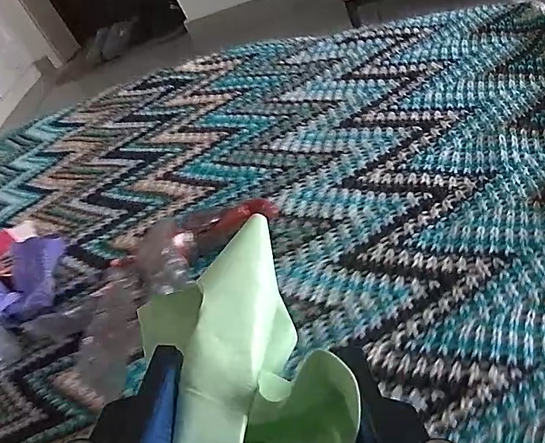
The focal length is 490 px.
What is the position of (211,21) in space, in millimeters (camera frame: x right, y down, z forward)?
(-217, -725, 1662)

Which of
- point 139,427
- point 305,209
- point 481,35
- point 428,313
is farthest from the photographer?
point 481,35

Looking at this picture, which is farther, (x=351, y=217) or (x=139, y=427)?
(x=351, y=217)

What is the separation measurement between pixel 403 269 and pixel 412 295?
0.040 ft

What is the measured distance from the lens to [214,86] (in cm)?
33.1

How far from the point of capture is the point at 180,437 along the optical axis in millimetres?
100

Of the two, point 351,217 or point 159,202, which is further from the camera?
point 159,202

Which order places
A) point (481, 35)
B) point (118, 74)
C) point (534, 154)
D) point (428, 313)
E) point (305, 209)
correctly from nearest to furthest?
point (428, 313) → point (534, 154) → point (305, 209) → point (481, 35) → point (118, 74)

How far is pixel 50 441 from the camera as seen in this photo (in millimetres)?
183

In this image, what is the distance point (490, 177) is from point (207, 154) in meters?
0.159

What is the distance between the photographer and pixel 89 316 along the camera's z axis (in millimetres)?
229

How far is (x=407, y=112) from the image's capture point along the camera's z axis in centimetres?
23.5

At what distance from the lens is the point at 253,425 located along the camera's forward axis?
4.06 inches

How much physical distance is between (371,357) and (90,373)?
0.411 feet

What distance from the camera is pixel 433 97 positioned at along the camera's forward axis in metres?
0.233

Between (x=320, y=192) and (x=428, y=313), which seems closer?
(x=428, y=313)

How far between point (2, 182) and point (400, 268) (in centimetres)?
35.6

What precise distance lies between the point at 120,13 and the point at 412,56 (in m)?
2.432

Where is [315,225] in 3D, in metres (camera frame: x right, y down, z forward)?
(0.018, 0.002, 0.209)

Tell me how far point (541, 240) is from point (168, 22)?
6.419ft

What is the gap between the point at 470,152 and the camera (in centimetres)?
20.1

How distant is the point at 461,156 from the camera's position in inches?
7.92

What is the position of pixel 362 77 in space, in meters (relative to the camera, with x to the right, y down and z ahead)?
(0.052, -0.083, 0.269)
